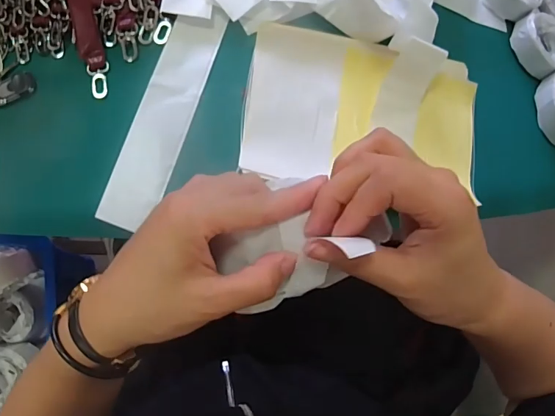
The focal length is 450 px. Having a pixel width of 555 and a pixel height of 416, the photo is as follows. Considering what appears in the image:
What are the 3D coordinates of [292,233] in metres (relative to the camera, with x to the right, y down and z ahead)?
(0.008, 0.014, 0.242)

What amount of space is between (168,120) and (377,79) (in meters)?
0.25

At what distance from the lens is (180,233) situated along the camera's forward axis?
0.704 feet

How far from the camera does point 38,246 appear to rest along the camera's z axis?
0.71 meters

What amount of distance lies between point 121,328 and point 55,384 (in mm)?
93

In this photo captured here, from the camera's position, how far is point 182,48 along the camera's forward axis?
0.49 metres

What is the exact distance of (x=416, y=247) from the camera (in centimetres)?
22.5

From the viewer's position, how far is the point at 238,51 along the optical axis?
19.57 inches

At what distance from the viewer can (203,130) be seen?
476 millimetres

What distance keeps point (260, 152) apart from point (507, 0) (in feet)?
1.44

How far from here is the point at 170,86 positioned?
479 mm

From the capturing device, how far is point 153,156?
464 mm

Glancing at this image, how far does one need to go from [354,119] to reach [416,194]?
313mm

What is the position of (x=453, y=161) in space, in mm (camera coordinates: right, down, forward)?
(213, -48, 516)

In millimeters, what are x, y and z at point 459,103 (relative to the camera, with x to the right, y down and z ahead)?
(231, -119, 524)

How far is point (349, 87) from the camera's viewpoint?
0.51 m
